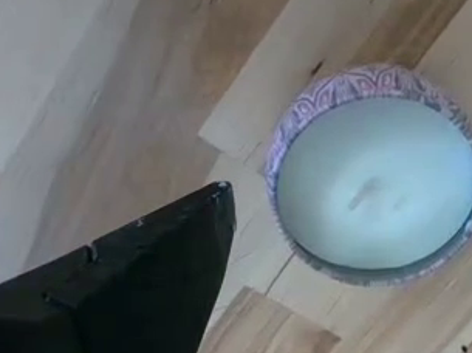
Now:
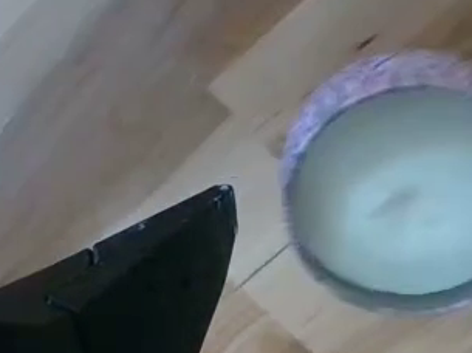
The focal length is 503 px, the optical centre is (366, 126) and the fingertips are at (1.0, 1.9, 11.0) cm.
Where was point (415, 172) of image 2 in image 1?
[375, 166]
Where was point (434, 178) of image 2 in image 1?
[392, 168]
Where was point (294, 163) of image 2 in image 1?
[272, 182]
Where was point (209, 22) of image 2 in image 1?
[187, 81]
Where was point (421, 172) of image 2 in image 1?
[381, 165]
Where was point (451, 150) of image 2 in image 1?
[399, 142]
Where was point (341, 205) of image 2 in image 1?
[321, 205]
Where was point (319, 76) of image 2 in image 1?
[283, 105]
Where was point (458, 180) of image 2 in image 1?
[411, 165]
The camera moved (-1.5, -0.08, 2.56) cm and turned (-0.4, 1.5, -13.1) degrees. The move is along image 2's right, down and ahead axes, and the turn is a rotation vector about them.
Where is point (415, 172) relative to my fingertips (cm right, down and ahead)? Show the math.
Match in image 1: (375, 166)
Lens distortion: small
With the camera's turn undone = (375, 166) rotated by (0.4, -1.5, 13.1) degrees = (353, 162)
Shift in x = 353 − 415 = -62 px
Pixels from centre = 353 − 366 = -13 px
Depth = (focal length × move right − pixels from centre × move ahead) ÷ shift = (503 × (-1.5) − (-13) × 2.56) ÷ (-62) = (-754.5 − (-33.28)) ÷ (-62) = -721.22 ÷ (-62) = 11.6 cm
Right of the camera = (x − centre x) × depth ÷ focal length = (415 − 366) × 11.6 ÷ 503 = 1.1 cm
Down from the camera = (y − centre y) × depth ÷ focal length = (172 − 126) × 11.6 ÷ 503 = 1.1 cm
Offset = (right, down, depth) − fingertips = (1.1, 1.1, 11.6) − (1.0, 1.9, 11.0) = (0.1, -0.8, 0.6) cm
Between the fingers? maybe
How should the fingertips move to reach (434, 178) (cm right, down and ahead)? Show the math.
Match in image 1: (392, 168)
Lens distortion: small
With the camera's turn undone = (392, 168) rotated by (0.4, -1.5, 13.1) degrees = (369, 168)
Shift in x = 369 − 434 = -65 px
Pixels from centre = 369 − 366 = 3 px
Depth = (focal length × move right − pixels from centre × move ahead) ÷ shift = (503 × (-1.5) − 3 × 2.56) ÷ (-65) = (-754.5 − 7.68) ÷ (-65) = -762.18 ÷ (-65) = 11.7 cm
Right of the camera = (x − centre x) × depth ÷ focal length = (434 − 366) × 11.7 ÷ 503 = 1.6 cm
Down from the camera = (y − centre y) × depth ÷ focal length = (178 − 126) × 11.7 ÷ 503 = 1.2 cm
Offset = (right, down, depth) − fingertips = (1.6, 1.2, 11.7) − (1.0, 1.9, 11.0) = (0.6, -0.7, 0.7) cm
Between the fingers? maybe
